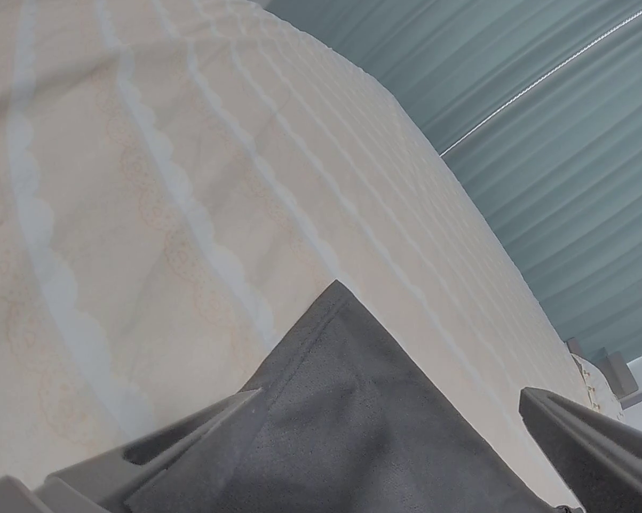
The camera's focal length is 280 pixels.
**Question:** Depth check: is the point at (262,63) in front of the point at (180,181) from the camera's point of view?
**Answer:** No.

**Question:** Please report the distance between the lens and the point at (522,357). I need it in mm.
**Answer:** ~392 mm.

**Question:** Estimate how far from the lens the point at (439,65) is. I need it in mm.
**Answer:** ~1165 mm.

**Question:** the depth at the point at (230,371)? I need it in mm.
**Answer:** ~120 mm.

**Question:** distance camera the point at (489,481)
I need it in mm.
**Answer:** ~153 mm.

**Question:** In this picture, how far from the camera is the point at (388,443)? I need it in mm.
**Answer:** ~134 mm.

